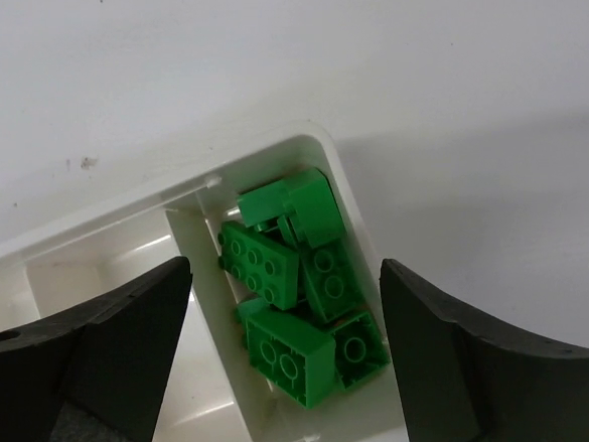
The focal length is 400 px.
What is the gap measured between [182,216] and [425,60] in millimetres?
184

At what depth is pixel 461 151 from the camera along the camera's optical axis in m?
0.252

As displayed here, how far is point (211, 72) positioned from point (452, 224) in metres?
0.191

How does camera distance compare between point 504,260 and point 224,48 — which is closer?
point 504,260

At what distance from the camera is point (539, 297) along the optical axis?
24.4cm

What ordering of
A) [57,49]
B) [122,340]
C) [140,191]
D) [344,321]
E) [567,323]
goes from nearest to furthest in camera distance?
[122,340] → [140,191] → [344,321] → [567,323] → [57,49]

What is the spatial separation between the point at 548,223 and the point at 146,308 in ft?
0.799

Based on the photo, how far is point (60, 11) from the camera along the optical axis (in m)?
0.285

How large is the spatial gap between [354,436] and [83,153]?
0.825 feet

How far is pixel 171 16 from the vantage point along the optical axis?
0.276 metres

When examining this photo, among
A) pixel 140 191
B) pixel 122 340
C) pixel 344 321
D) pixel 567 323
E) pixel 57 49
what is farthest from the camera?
pixel 57 49

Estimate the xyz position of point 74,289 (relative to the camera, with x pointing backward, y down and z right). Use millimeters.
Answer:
(-241, 42, -135)

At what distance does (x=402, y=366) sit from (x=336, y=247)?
11.4cm

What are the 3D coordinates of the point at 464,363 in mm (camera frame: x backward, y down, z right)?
(-74, 27, 32)

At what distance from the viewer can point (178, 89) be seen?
274mm

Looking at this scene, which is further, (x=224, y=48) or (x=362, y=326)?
(x=224, y=48)

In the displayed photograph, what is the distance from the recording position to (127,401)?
3.88 inches

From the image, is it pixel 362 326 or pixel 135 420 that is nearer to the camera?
pixel 135 420

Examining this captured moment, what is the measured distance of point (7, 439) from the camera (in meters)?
0.063

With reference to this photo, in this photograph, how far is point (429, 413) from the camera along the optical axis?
9.4cm

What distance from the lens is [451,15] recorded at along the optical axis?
0.839ft

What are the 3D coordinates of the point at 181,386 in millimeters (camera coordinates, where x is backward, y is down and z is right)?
(-263, 110, -75)

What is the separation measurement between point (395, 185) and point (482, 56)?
0.334 feet
